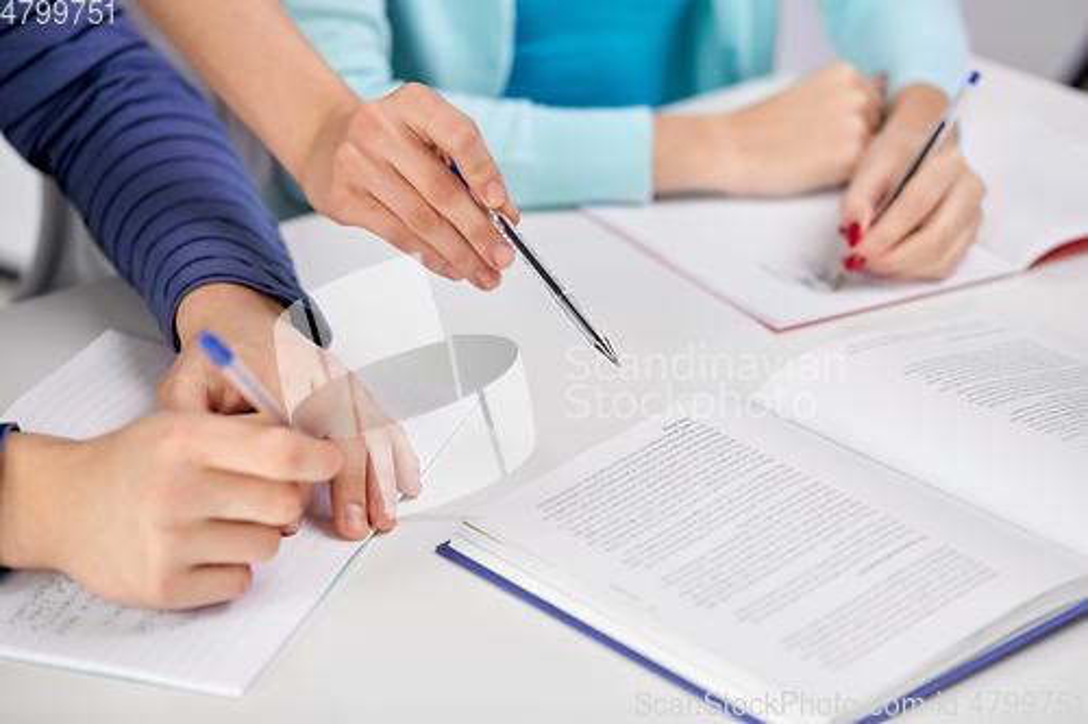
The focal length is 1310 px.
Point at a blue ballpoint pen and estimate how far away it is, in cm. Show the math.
Position in the image: (921, 155)
Opposite edges: (832, 285), (978, 72)
Span in pixels = sqrt((978 - 832)**2 + (285 - 72)**2) = 258 px
Physical span ~ 14.5 cm
Distance = focal length * physical span / span in pixels = 1310 * 14.5 / 258 = 73.6 cm
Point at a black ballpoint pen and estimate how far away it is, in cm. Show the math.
Position in the image: (545, 277)
Opposite edges: (451, 164), (619, 364)
Span in pixels = sqrt((619 - 451)**2 + (364 - 164)**2) = 261 px
Physical span ~ 11.6 cm
Distance = focal length * physical span / span in pixels = 1310 * 11.6 / 261 = 58.2 cm
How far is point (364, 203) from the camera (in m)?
0.613
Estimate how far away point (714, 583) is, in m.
0.500
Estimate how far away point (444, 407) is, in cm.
59.2
